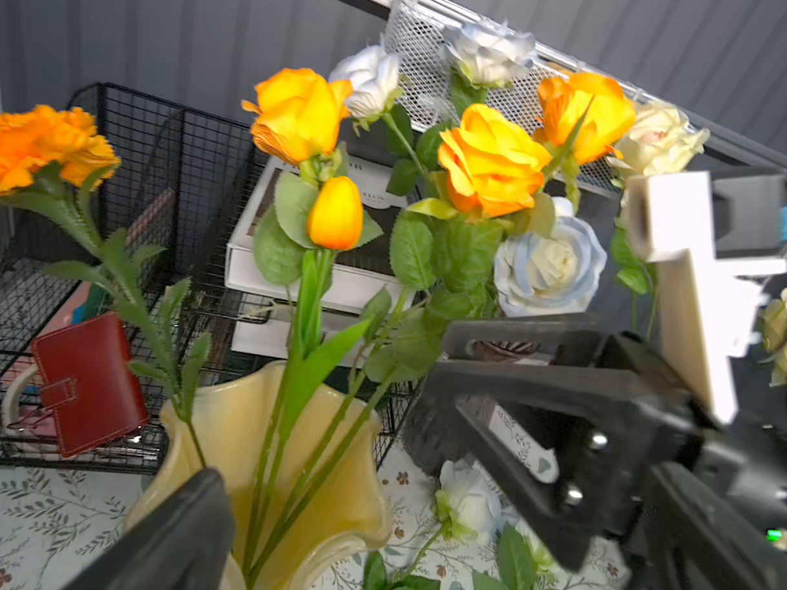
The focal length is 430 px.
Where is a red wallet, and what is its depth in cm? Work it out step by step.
Position in the image: (90, 386)
Opposite edges: (69, 323), (108, 442)
Apparent size = √((108 − 69)² + (442 − 323)²) = 125 px
Real size ≈ 10.7 cm
Distance from the camera = focal length × real size ÷ apparent size = 430 × 10.7 ÷ 125 = 36.8 cm
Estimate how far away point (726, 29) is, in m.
0.585
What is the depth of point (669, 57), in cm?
59.5
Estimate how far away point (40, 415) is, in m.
0.414
